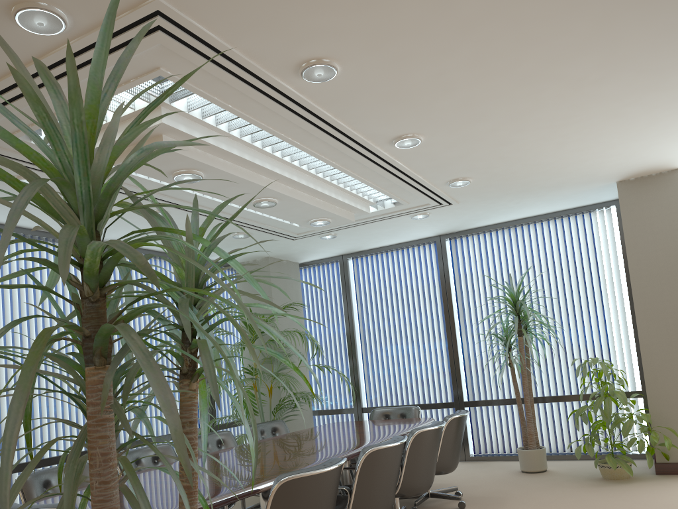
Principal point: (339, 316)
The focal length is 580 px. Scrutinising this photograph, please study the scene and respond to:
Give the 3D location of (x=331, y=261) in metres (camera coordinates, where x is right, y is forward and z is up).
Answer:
(-0.11, 8.77, 0.83)

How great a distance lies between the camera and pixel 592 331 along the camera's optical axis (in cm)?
715

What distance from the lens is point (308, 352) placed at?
9.07 m

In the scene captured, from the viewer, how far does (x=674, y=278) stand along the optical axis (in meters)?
5.88

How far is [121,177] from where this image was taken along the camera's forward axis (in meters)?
0.99

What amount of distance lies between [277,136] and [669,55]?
2.51 m

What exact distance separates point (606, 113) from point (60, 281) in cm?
537

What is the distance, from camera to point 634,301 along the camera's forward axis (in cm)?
604

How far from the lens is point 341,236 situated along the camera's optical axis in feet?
24.6

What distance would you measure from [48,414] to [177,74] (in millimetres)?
4096

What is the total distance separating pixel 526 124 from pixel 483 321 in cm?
377

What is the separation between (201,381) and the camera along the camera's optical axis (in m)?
1.37

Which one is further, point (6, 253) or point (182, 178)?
point (6, 253)

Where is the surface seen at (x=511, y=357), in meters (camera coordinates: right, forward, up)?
(1.94, 6.56, -0.46)

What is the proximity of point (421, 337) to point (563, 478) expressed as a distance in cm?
272

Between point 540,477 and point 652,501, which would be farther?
point 540,477

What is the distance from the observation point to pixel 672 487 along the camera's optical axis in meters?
5.34

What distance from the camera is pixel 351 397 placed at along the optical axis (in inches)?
341

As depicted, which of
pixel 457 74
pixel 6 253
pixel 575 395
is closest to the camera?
pixel 457 74

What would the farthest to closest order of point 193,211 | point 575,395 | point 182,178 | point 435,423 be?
point 575,395
point 435,423
point 182,178
point 193,211

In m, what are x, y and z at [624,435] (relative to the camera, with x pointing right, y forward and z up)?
(2.76, 5.66, -1.15)

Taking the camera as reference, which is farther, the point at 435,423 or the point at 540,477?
the point at 540,477

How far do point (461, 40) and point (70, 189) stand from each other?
2700 millimetres
